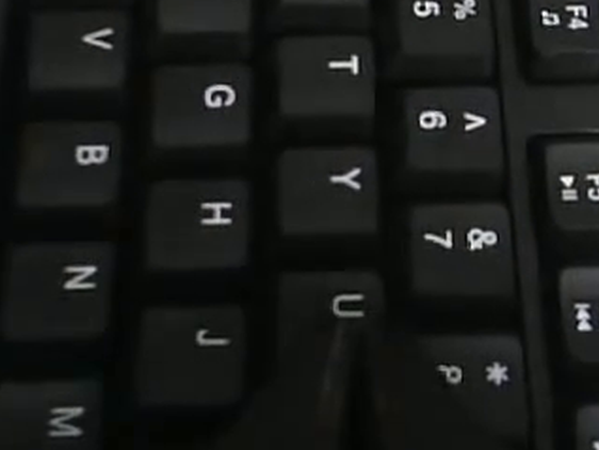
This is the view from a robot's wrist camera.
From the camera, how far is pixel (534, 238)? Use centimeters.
13.7 cm
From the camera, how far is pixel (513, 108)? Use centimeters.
14.3 cm
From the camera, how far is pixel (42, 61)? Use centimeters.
14.4 cm
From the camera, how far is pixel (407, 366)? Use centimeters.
10.0 cm
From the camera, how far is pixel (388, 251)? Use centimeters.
13.5 cm
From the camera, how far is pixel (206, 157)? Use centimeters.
14.0 cm
